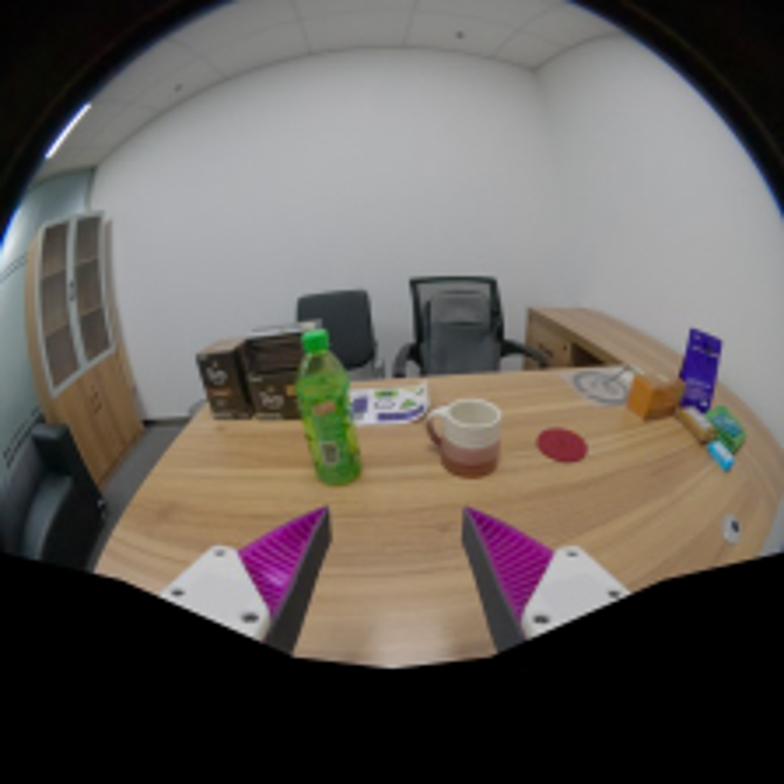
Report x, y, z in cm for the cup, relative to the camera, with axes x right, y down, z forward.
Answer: (9.6, 7.0, 37.2)
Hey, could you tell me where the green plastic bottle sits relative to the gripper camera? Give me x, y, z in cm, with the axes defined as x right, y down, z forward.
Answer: (-7.9, -0.8, 33.6)
